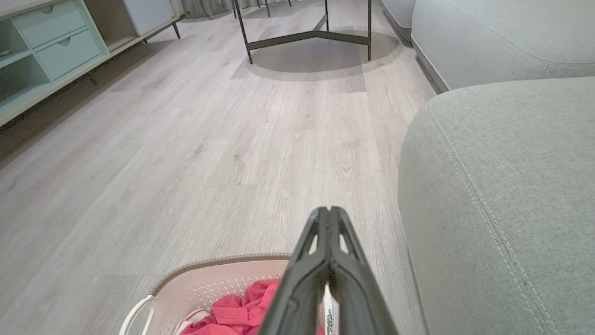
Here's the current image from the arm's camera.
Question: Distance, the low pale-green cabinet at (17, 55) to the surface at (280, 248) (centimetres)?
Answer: Approx. 151.8cm

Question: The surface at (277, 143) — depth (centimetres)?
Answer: Approx. 106.8cm

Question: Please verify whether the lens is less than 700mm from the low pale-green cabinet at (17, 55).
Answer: No

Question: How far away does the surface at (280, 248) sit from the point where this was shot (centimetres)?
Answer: Approx. 70.1cm

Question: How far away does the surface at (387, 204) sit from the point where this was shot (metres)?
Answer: Approx. 0.742m

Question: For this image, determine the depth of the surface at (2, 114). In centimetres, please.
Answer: Approx. 127.6cm

